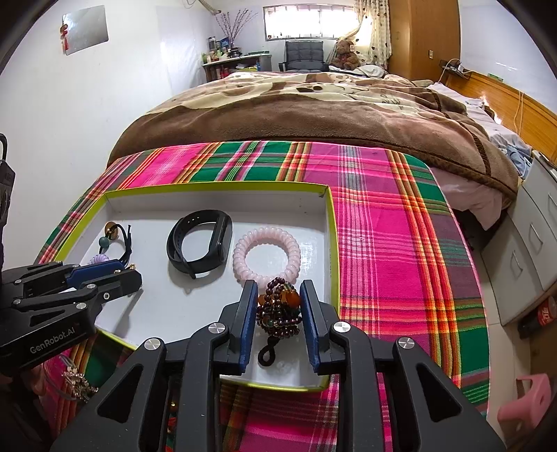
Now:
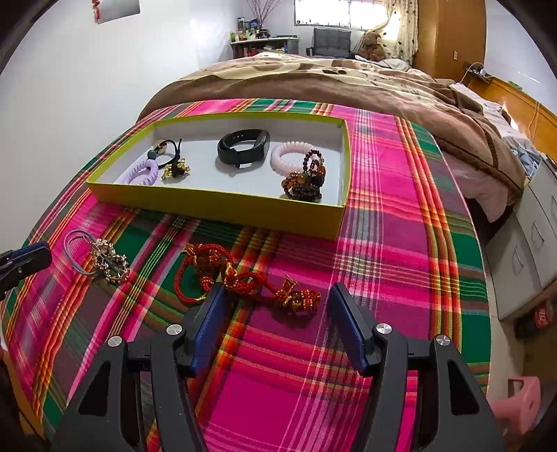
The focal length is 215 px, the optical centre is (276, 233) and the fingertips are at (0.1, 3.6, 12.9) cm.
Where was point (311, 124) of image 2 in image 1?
[283, 194]
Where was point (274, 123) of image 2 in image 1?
[238, 196]
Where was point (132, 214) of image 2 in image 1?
[93, 332]
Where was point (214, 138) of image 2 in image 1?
[170, 218]
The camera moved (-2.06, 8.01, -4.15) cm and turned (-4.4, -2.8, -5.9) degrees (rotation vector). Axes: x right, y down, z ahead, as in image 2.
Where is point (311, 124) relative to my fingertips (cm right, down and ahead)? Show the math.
Match in image 1: (283, 194)
Lens distortion: too large to triangulate
Depth ≈ 22.1 cm
Right of the camera ≈ 4.0 cm
Down from the camera ≈ -12.5 cm
From the fingertips = (right, down, depth) - fingertips = (4.0, -12.5, 22.1) - (0.1, 3.6, 12.9) = (3.9, -16.1, 9.2) cm
Between the fingers? no
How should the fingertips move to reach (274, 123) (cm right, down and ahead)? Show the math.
Match in image 1: (238, 196)
Lens distortion: too large to triangulate
Depth ≈ 23.1 cm
Right of the camera ≈ -0.2 cm
Down from the camera ≈ -13.0 cm
From the fingertips = (right, down, depth) - fingertips = (-0.2, -13.0, 23.1) - (0.1, 3.6, 12.9) = (-0.3, -16.6, 10.2) cm
Between the fingers? no
